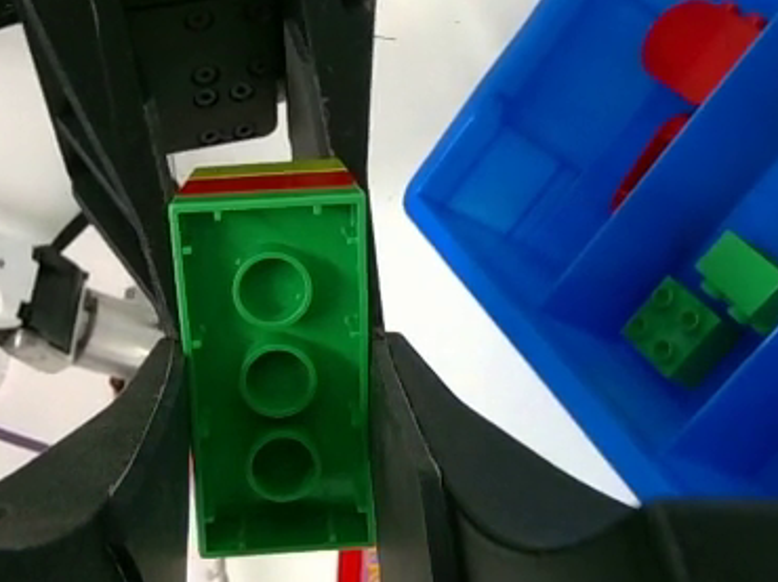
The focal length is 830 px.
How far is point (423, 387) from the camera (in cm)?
11.2
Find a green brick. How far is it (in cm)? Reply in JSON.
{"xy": [272, 265], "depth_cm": 13.2}
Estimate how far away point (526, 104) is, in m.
0.387
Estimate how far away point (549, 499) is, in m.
0.068
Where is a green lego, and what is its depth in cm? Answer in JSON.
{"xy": [678, 333], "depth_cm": 33.0}
